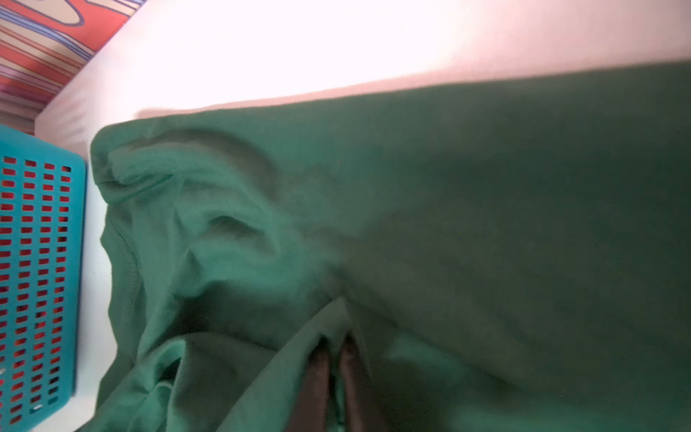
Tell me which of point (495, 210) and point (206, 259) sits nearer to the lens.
Point (495, 210).

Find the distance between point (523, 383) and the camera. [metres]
0.085 m.

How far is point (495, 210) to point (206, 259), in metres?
0.150 m.

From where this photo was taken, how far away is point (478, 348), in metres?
0.091 m.

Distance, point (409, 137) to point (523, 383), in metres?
0.095 m.

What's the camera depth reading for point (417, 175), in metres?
0.103 m.

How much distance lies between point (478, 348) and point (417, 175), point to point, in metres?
0.067 m.

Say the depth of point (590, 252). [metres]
0.079 m.

